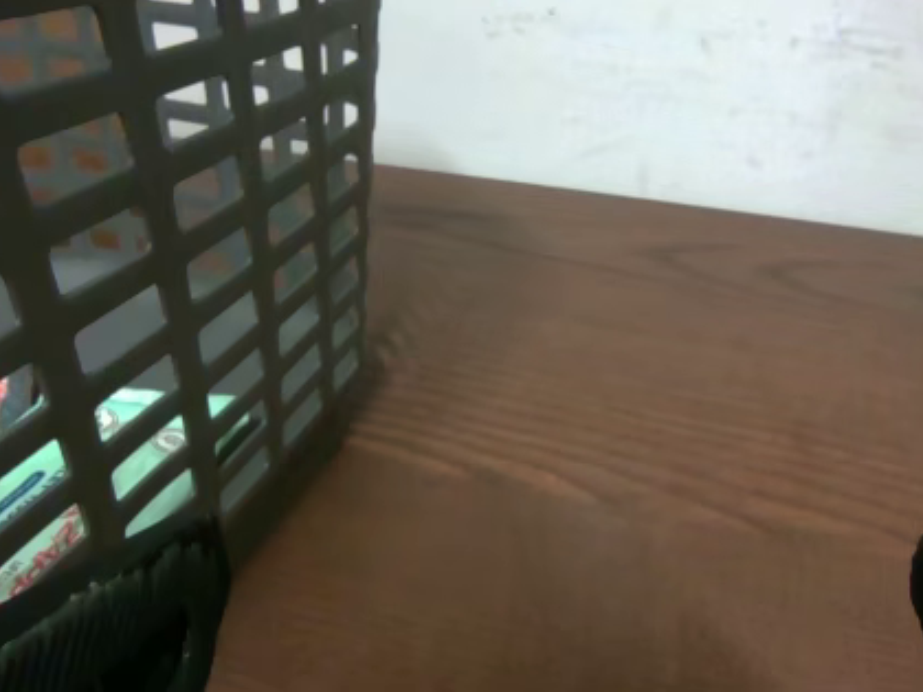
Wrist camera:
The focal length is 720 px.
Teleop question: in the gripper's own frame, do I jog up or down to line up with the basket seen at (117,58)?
up

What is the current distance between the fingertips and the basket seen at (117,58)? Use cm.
13.2

